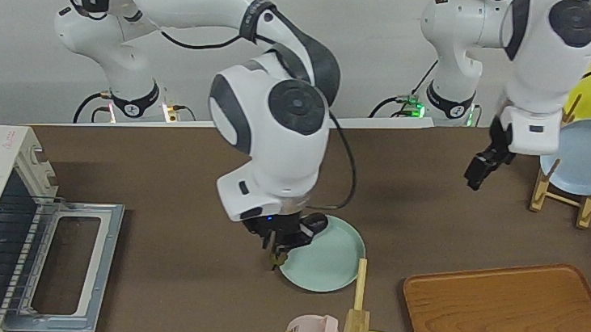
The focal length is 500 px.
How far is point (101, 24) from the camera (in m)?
1.07
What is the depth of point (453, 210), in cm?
110.1
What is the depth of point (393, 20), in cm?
170.0
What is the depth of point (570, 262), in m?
1.02
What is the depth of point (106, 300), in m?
0.95
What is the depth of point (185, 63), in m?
1.81
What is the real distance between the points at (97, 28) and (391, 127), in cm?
71.8
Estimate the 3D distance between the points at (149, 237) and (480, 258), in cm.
68.9
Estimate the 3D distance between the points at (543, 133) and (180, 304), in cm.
68.9
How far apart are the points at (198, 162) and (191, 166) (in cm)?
1.9
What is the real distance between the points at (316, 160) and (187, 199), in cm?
58.3
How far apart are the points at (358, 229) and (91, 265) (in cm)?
54.7
